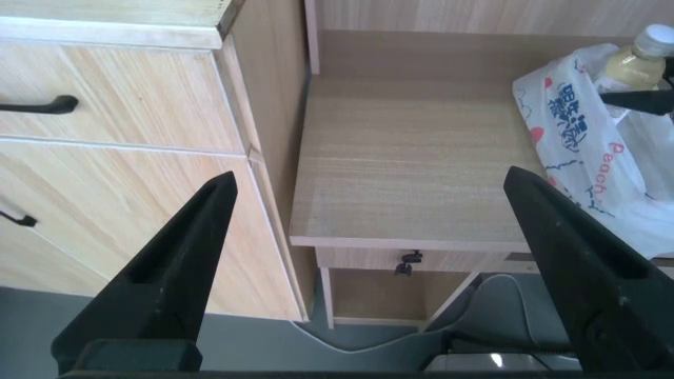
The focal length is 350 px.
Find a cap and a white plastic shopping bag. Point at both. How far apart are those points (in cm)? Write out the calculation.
Cap: pixel (654, 42), depth ≈ 39.4 cm
White plastic shopping bag: pixel (607, 161), depth ≈ 39.4 cm
Difference across the image ≈ 14.6 cm
Depth difference = 39.4 - 39.4 = 0.0 cm
Total distance = sqrt(difference across the image^2 + depth difference^2) = sqrt(14.6^2 + 0.0^2) = 14.6 cm
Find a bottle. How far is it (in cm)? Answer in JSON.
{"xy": [633, 73], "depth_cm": 41.8}
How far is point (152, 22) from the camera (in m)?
0.26
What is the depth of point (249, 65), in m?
0.33
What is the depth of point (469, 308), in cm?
105.9
